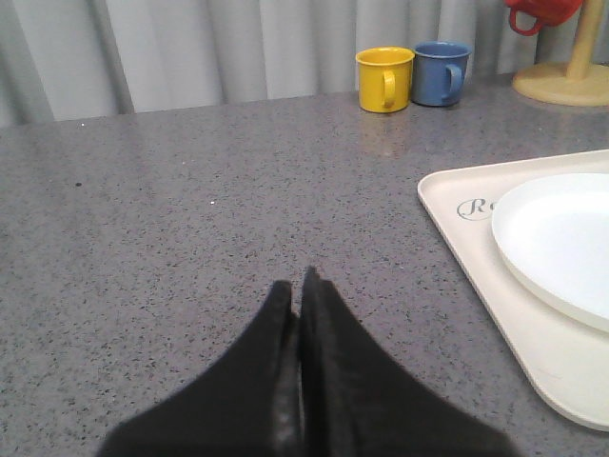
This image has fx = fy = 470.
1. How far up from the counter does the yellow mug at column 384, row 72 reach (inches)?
approx. 2.6 inches
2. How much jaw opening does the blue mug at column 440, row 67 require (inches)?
approx. 2.6 inches
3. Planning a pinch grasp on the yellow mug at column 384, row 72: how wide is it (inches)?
approx. 2.7 inches
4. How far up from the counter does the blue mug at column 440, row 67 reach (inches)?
approx. 2.7 inches
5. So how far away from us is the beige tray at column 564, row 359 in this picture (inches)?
approx. 11.2 inches
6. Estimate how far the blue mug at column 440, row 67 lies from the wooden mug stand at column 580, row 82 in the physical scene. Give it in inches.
approx. 8.1 inches
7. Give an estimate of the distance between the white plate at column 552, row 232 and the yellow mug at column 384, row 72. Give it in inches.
approx. 11.9 inches
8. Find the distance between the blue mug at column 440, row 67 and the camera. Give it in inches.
approx. 23.5 inches
